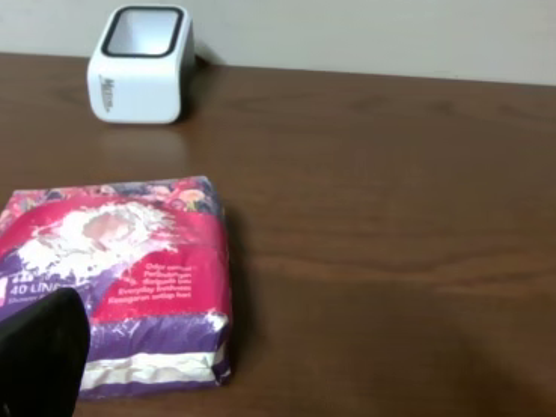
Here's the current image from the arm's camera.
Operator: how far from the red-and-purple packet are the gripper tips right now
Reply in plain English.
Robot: 19.0 cm.
